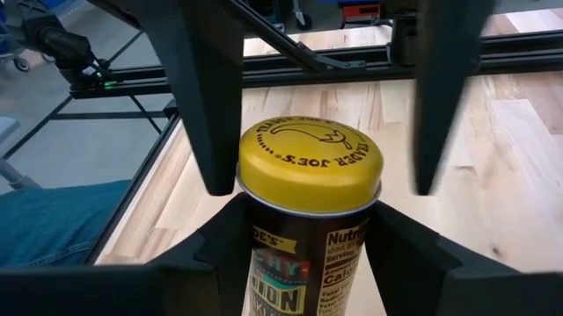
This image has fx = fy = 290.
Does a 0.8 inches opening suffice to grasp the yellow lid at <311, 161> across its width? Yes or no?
no

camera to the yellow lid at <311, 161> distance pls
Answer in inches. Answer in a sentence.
It's 3.2 inches away.

